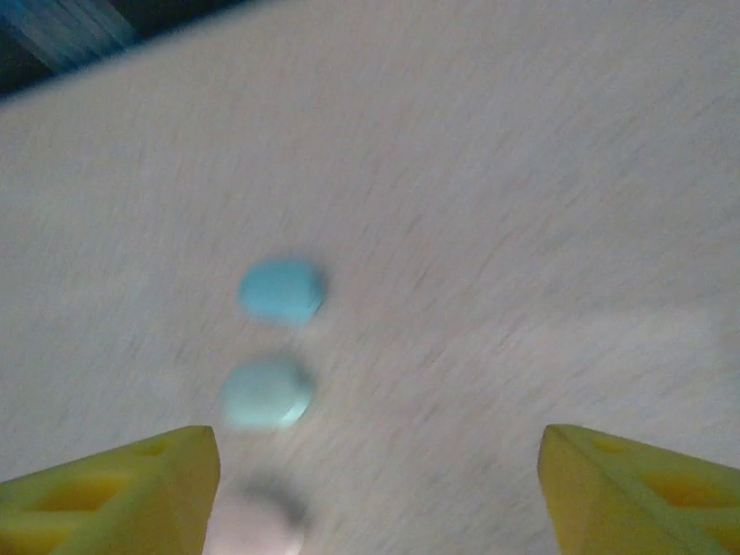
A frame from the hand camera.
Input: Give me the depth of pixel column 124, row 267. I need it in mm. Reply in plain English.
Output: From the viewpoint of this photo, pixel column 124, row 267 is 408 mm away.
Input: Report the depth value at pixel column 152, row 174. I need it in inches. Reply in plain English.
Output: Seen from the camera, pixel column 152, row 174 lies at a depth of 17.2 in.
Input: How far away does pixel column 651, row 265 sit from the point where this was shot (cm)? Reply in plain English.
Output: The distance between the lens and pixel column 651, row 265 is 25.7 cm.
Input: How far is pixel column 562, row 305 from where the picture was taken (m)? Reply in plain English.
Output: In this image, the depth of pixel column 562, row 305 is roughly 0.267 m.
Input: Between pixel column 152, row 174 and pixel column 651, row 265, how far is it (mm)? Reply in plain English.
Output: The real-world distance between pixel column 651, row 265 and pixel column 152, row 174 is approximately 426 mm.
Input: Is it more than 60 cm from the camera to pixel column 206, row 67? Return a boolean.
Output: false
